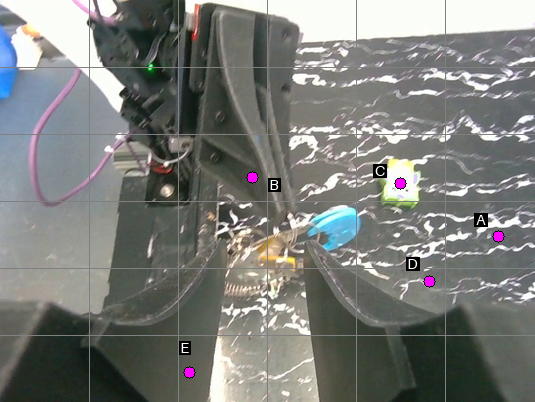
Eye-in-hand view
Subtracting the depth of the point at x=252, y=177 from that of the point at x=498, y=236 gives 0.254 m.
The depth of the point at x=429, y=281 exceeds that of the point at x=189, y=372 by 0.363 m.
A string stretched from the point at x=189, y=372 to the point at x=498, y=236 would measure 0.514 m.
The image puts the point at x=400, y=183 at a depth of 0.478 m.
